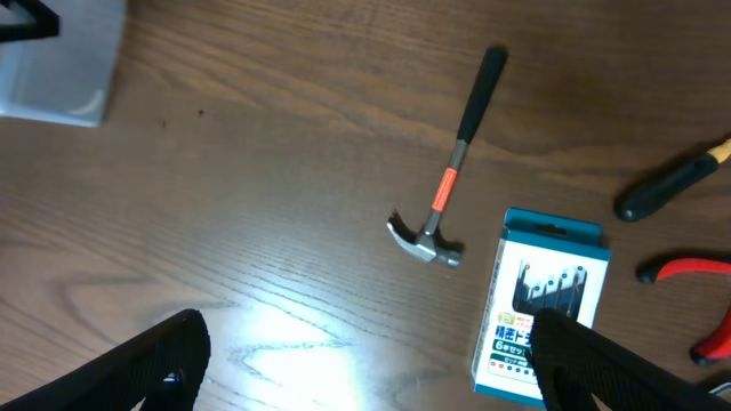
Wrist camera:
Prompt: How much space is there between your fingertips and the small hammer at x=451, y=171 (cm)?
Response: 22.7 centimeters

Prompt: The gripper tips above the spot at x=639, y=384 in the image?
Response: yes

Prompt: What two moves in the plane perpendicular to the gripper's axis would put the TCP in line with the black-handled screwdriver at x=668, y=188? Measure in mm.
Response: right 229 millimeters / down 33 millimeters

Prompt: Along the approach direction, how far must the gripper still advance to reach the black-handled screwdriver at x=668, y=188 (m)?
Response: 0.186 meters

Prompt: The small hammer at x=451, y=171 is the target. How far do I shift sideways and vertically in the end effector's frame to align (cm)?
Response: right 7.1 centimeters / down 3.0 centimeters

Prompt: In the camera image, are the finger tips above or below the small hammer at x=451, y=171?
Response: below

